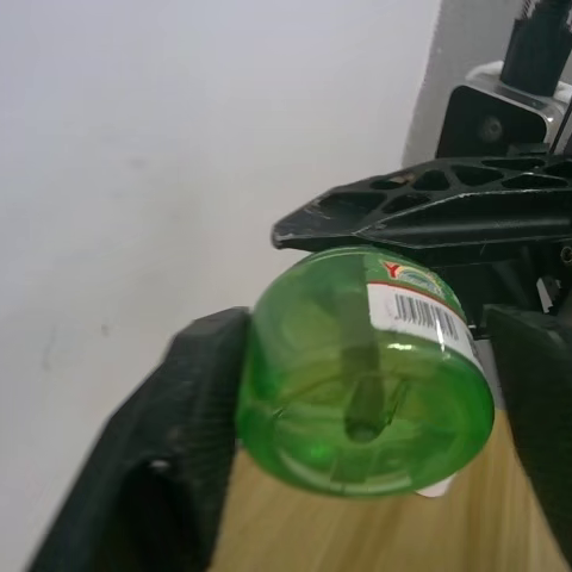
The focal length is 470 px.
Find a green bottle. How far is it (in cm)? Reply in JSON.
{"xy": [366, 396], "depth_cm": 8.4}
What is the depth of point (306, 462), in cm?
9.1
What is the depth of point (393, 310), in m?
0.09
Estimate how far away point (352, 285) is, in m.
0.10
